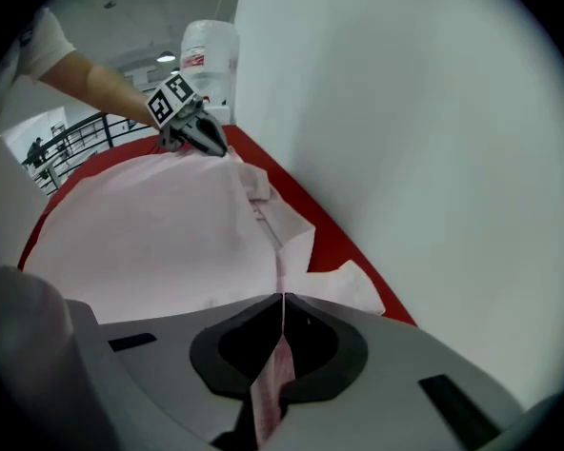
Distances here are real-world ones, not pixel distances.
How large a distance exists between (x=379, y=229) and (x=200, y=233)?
0.758 feet

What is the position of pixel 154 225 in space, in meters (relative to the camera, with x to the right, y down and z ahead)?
(-0.171, 0.000, 0.157)

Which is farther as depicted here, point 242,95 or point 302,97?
point 242,95

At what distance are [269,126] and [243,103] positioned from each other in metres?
0.305

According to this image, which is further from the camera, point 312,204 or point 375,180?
point 312,204

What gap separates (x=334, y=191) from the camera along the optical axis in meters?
0.220

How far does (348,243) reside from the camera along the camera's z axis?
0.205 metres

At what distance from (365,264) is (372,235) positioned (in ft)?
0.141

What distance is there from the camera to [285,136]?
303 millimetres

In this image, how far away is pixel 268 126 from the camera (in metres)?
0.358

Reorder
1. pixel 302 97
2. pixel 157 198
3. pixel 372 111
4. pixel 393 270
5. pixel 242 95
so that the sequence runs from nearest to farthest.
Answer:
pixel 372 111 < pixel 393 270 < pixel 157 198 < pixel 302 97 < pixel 242 95

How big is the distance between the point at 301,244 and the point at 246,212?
9.1 centimetres

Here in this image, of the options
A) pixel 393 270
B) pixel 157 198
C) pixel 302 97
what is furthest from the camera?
pixel 302 97

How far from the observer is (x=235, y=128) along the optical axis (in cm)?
56.7

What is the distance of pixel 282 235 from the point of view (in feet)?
0.614

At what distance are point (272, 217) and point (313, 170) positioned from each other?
123mm

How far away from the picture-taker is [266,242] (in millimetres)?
172

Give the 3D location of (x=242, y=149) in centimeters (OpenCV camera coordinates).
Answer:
(-11.8, -22.6, 39.2)

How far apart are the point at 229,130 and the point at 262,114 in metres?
0.246

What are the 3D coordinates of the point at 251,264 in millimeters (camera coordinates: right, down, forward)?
(-33, 43, 152)

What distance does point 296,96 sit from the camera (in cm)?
23.0

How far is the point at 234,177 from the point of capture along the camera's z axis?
24.1 centimetres

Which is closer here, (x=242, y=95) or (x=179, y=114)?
(x=179, y=114)
